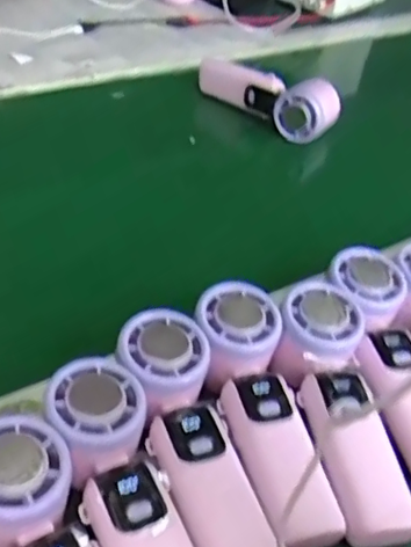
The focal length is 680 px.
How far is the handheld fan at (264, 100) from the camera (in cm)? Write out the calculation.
Edges: (198, 85), (340, 112)
Physical size ≈ 16.3 cm
Size in the image = sqrt((340 - 198)^2 + (112 - 85)^2) = 145 px
Distance from the camera = focal length * physical size / size in the image = 680 * 16.3 / 145 = 76.4 cm
